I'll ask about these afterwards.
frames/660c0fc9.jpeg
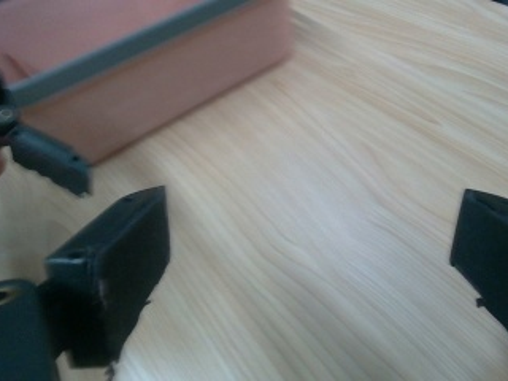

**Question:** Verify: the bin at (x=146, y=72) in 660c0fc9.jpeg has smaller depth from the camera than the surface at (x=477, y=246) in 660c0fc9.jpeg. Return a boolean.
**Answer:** false

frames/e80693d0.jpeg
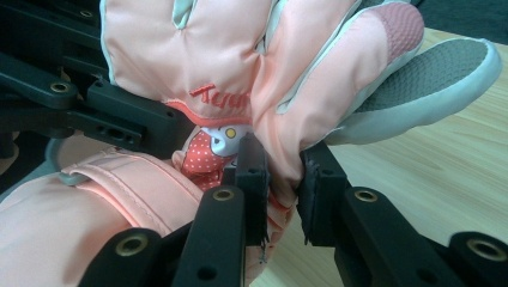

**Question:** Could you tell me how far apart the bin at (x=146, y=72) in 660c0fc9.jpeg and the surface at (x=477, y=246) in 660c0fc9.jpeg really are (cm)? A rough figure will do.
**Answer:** About 25 centimetres.

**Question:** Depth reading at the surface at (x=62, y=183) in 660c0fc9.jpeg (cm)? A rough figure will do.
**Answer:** Maybe 18 centimetres.

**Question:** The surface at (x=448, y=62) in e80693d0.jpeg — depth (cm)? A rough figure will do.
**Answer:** Depth: 8 centimetres.

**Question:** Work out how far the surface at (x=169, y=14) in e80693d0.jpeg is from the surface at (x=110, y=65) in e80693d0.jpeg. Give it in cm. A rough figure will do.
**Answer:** Looks like 3 centimetres.

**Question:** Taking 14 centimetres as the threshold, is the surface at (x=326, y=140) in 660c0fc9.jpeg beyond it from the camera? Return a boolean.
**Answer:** true

